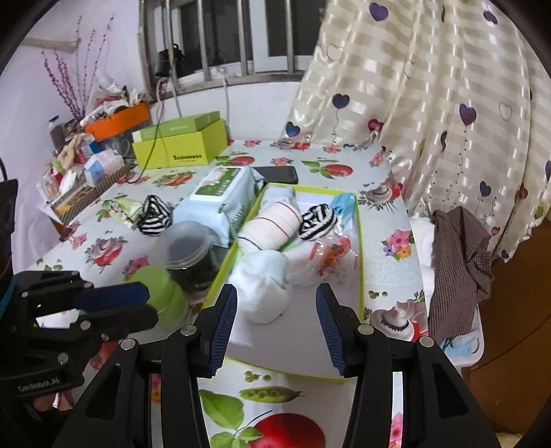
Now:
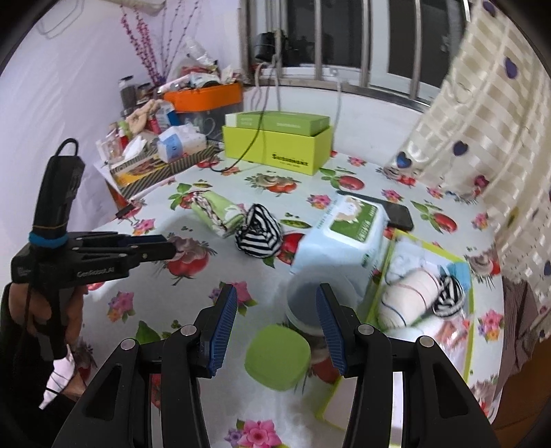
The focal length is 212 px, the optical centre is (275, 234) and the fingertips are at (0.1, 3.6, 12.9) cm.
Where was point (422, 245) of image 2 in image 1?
[292, 188]
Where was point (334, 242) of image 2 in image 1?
[197, 202]
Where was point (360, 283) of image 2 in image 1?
[220, 227]
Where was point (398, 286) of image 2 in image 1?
[251, 220]
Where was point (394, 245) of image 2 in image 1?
[263, 194]
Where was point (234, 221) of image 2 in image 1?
[137, 214]
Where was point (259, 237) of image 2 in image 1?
[154, 220]
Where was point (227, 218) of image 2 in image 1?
[132, 212]
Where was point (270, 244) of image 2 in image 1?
[163, 223]
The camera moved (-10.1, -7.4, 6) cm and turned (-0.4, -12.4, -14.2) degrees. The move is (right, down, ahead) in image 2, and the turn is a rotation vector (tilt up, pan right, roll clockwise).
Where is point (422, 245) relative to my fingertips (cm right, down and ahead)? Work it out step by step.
Match in image 1: (292, 188)
Lens distortion: too large to triangulate
Depth ≈ 25.0 cm
Right of the camera ≈ 21.0 cm
Down from the camera ≈ 1.6 cm
Offset = (right, down, depth) − fingertips = (21.0, 1.6, 25.0) − (0.1, 3.6, 12.9) = (20.9, -2.0, 12.1) cm
Would the fingertips close on that exact spot? no
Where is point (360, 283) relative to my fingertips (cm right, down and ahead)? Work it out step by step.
Match in image 1: (220, 227)
Lens distortion: too large to triangulate
Depth ≈ 21.6 cm
Right of the camera ≈ 9.4 cm
Down from the camera ≈ 5.4 cm
Offset = (right, down, depth) − fingertips = (9.4, 5.4, 21.6) − (0.1, 3.6, 12.9) = (9.3, 1.8, 8.7) cm
Would the fingertips close on that exact spot? no
